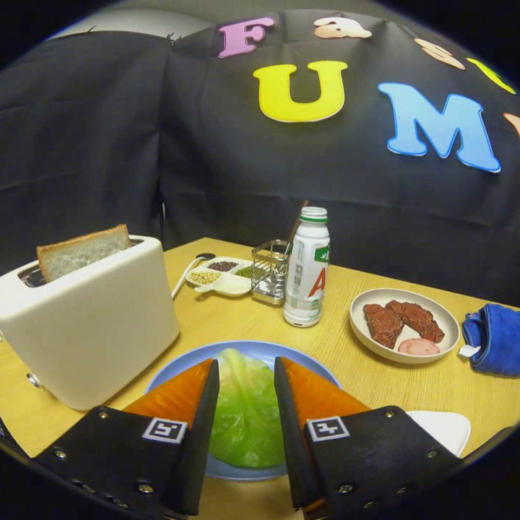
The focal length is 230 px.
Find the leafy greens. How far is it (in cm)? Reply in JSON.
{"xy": [246, 412], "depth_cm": 16.9}
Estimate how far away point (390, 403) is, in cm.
18.4
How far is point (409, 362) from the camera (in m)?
0.229
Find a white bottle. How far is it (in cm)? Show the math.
Position in the image: (307, 267)
Opposite edges: (288, 264), (327, 269)
Size in pixels = √((327 - 288)² + (269 - 264)²) = 39 px
Physical size ≈ 5.8 cm
Distance from the camera = focal length × physical size / size in pixels = 230 × 5.8 / 39 = 34.2 cm
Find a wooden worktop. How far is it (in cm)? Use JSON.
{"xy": [224, 325], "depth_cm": 35.9}
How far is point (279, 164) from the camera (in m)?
0.643
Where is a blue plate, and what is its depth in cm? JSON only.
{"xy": [181, 365], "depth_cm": 24.3}
